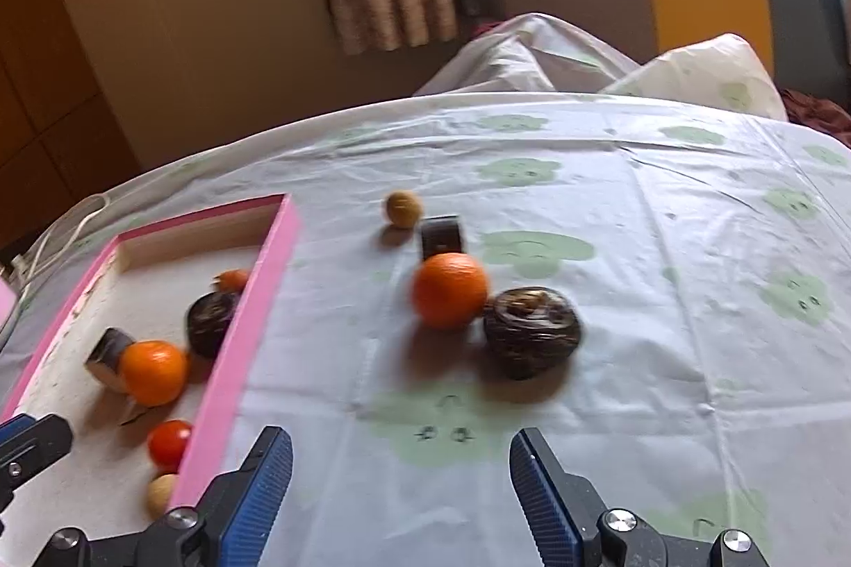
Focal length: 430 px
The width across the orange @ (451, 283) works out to 3.6 centimetres.
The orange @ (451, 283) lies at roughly 19.7 centimetres from the camera.
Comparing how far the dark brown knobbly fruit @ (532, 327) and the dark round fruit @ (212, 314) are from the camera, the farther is the dark round fruit.
